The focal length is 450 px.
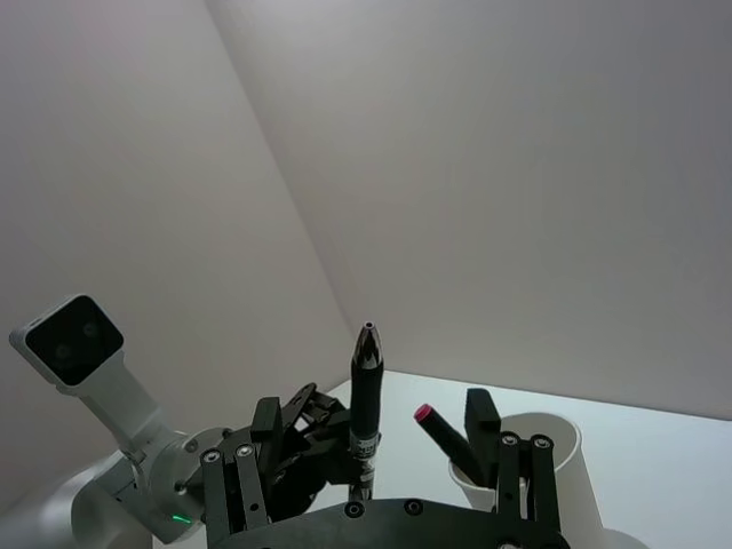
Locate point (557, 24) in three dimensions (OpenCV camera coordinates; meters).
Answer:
(0.168, -0.217, 0.386)

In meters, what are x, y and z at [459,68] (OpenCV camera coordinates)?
(0.104, -0.226, 0.489)

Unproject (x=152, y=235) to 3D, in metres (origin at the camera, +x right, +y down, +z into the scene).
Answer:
(-0.406, -0.077, 0.862)

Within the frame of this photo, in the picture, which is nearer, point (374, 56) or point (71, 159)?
point (374, 56)

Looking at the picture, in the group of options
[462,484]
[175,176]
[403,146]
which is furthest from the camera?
[175,176]

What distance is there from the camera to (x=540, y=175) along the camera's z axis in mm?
462

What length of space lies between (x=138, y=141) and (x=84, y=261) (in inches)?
9.93

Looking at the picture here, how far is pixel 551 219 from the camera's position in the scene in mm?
472

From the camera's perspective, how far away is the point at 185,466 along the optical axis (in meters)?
0.288

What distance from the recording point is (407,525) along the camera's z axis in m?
0.095

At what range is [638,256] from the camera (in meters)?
0.411

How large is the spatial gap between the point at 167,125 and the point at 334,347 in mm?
580

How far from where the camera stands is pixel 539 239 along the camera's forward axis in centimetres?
49.7

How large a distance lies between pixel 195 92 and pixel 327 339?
0.594 metres

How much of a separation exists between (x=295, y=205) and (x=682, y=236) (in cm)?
77.3

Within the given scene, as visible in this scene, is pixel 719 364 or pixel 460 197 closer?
pixel 719 364

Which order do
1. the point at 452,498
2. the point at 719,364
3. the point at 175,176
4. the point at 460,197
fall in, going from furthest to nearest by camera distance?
the point at 175,176, the point at 460,197, the point at 452,498, the point at 719,364

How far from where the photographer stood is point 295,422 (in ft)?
0.773

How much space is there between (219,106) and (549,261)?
76.4 centimetres

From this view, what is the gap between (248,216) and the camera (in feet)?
3.142

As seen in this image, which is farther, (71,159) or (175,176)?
(175,176)

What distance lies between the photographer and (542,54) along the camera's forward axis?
408 mm

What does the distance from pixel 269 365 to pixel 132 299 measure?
29.7cm
